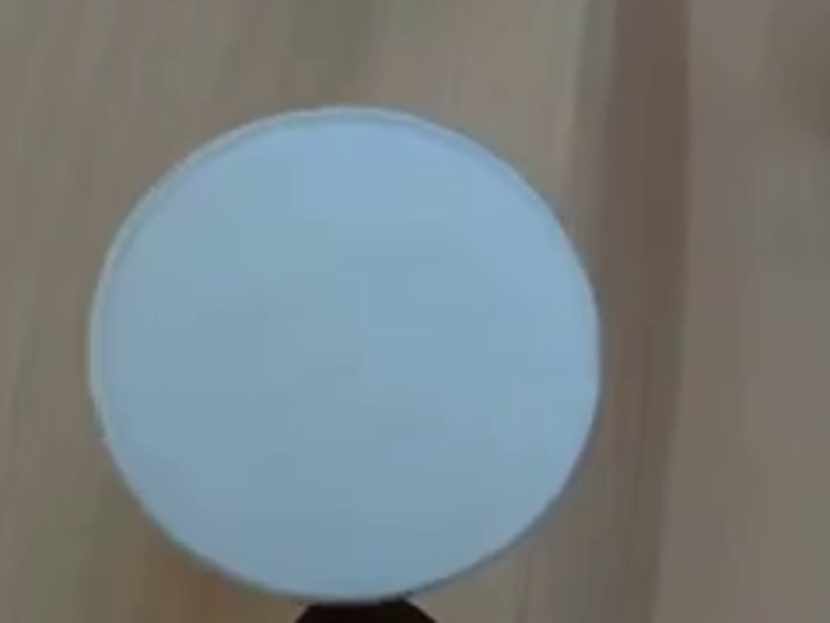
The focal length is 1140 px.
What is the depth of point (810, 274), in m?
0.327
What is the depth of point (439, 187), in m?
0.094
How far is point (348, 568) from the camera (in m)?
0.090
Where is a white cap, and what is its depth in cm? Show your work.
Position in the image: (348, 327)
Opposite edges: (344, 110), (344, 600)
Span in pixels = 600 - 110 = 490 px
Physical span ~ 4.1 cm
Depth = focal length * physical span / span in pixels = 1140 * 4.1 / 490 = 9.5 cm
